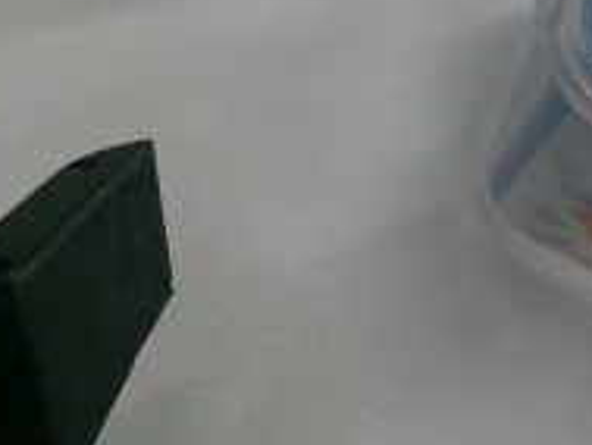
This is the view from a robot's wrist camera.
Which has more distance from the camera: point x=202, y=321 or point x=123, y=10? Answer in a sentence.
For point x=123, y=10 versus point x=202, y=321, the deeper object is point x=123, y=10.
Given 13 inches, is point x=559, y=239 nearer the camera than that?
yes
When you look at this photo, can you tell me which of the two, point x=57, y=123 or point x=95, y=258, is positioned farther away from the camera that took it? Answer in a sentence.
When point x=57, y=123 and point x=95, y=258 are compared by camera distance, the farther is point x=57, y=123.
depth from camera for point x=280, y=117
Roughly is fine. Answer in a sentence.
Point x=280, y=117 sits 7 inches from the camera.
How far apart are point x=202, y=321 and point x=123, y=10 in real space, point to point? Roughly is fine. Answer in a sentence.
The distance separating point x=202, y=321 and point x=123, y=10 is roughly 4 inches.
